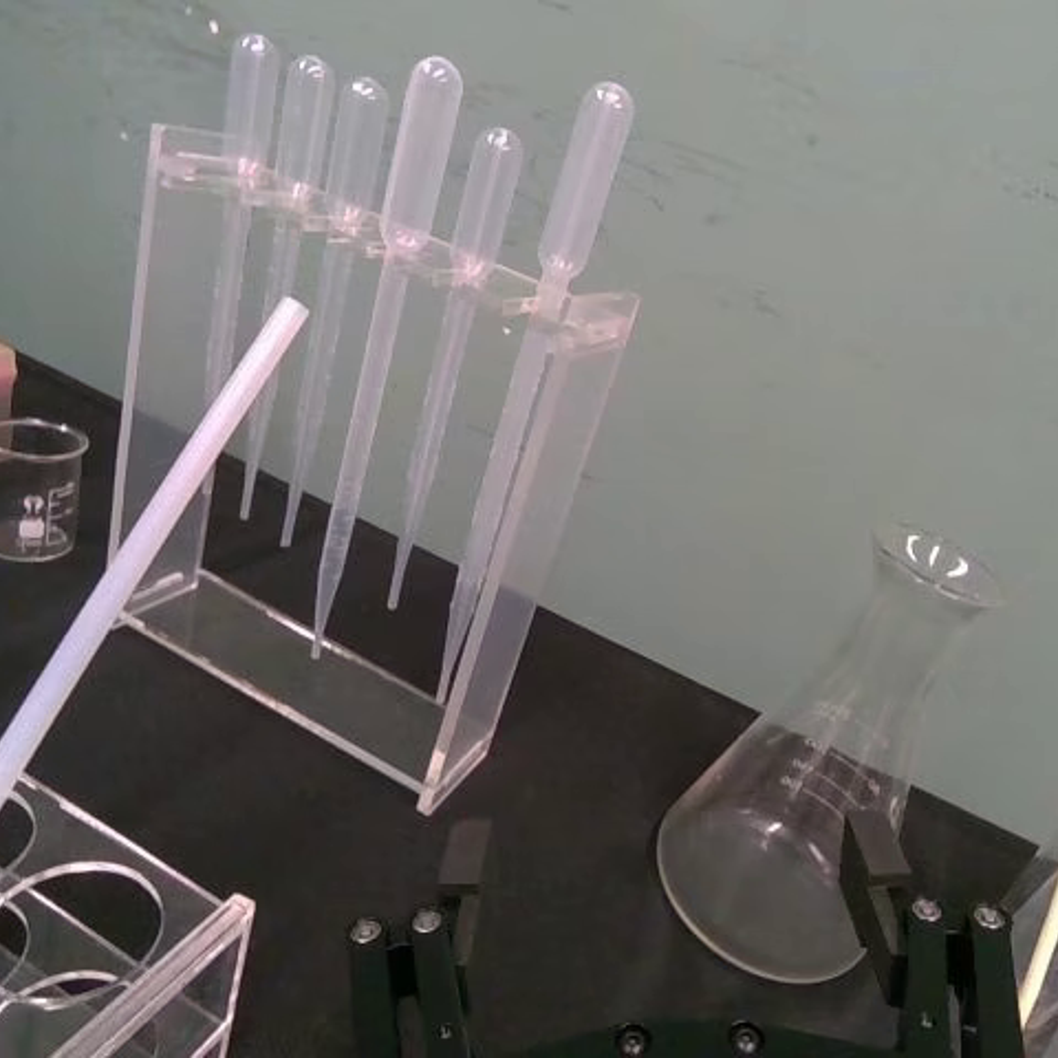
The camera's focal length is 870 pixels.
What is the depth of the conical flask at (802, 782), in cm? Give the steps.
True size ≈ 15.5 cm
Edges: (732, 962), (903, 525)
Apparent size = √((903 − 732)² + (962 − 525)²) = 469 px
Depth = focal length × true size ÷ apparent size = 870 × 15.5 ÷ 469 = 28.8 cm
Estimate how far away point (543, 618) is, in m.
0.443
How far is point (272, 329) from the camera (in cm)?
20.2
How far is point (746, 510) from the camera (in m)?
0.667
